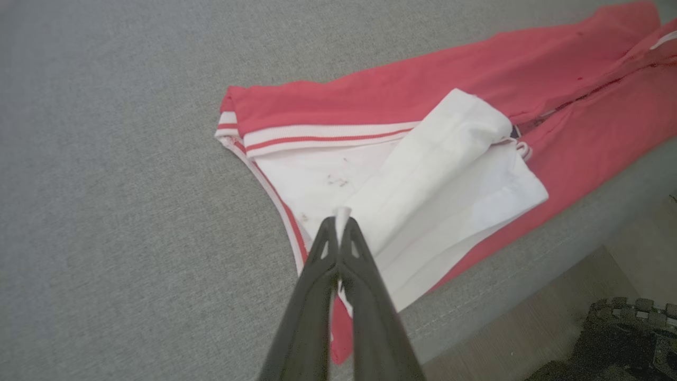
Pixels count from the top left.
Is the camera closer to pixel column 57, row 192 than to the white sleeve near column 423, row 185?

no

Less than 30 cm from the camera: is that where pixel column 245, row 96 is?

yes

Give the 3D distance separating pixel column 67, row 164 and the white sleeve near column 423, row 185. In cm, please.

approximately 23.8 cm

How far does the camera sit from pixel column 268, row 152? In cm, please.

approximately 15.8 cm

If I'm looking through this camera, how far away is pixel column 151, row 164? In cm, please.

approximately 17.2 cm

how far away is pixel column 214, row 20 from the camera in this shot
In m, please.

approximately 0.223 m

